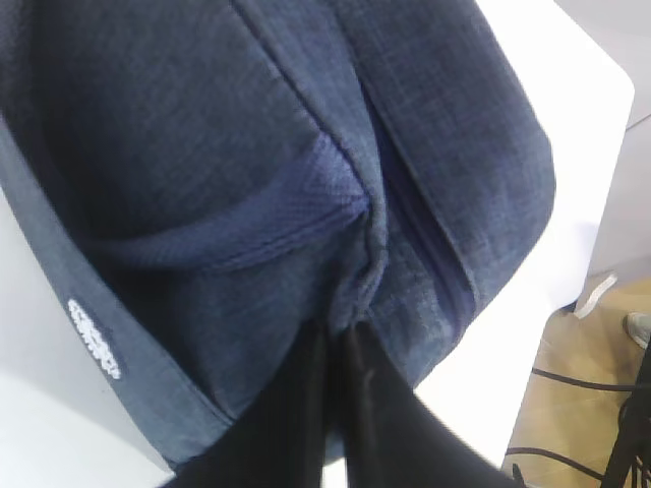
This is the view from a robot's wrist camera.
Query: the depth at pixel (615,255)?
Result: 60.1 in.
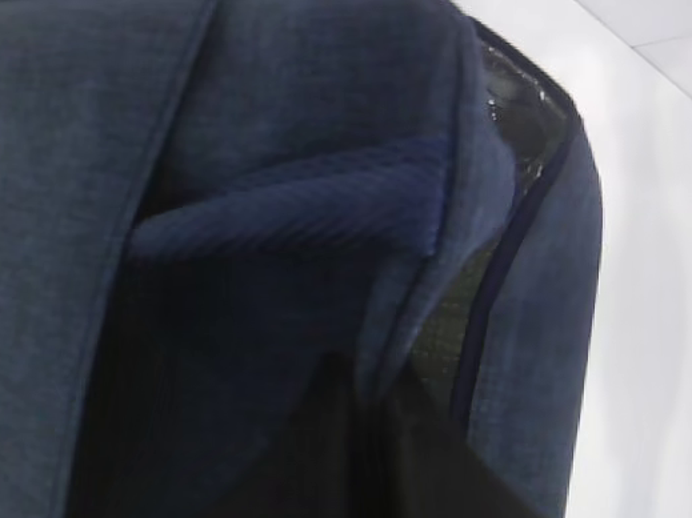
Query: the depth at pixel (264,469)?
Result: 3.2 in.
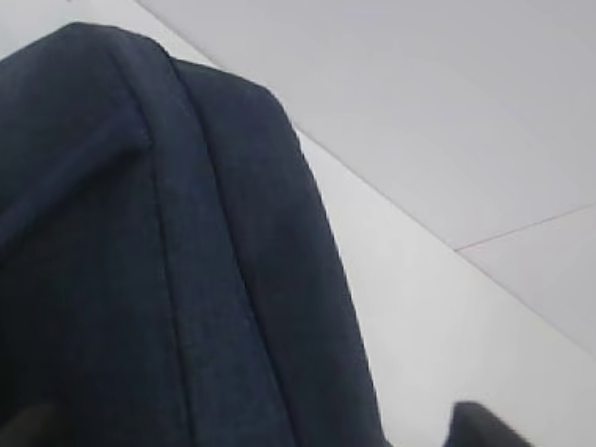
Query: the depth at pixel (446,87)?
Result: 22.0 in.
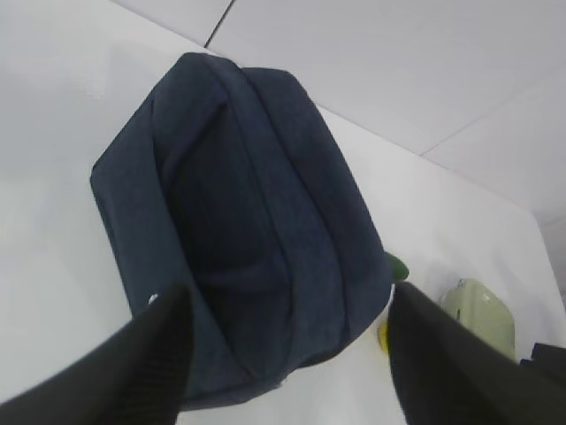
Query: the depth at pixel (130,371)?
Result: 3.0 in.
